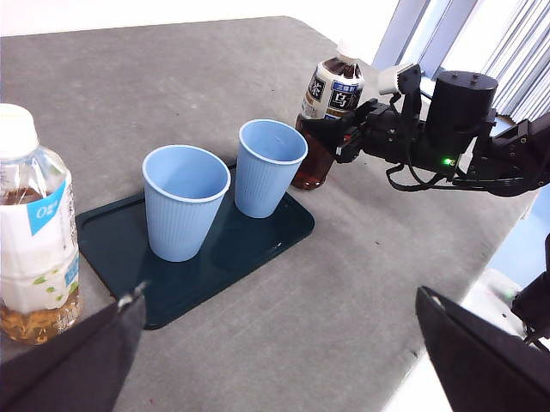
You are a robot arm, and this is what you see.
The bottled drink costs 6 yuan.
[request] How far across, left or right, is the oolong tea bottle at x=332, y=112 from the jaws? Measure in centimetres.
[reply] right: 6.5 cm
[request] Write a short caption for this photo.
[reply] A robot arm at work on a table set with drinks.
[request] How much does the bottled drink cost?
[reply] 6 yuan
[request] What is the projected distance from the fingertips to the tray at x=259, y=249 along the approach direction? Measure in centimetres.
[reply] 32.8 cm
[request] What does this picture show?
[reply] A black robot arm has its gripper at a dark tea bottle on a grey tabletop, near two light blue cups on a dark tray and another bottle on the left.
[request] What's the horizontal offset of the tray at x=259, y=249 from the tool tip in this view? Measure in centimetres.
[reply] left: 2.9 cm
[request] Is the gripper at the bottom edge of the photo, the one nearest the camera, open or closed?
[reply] It is open.
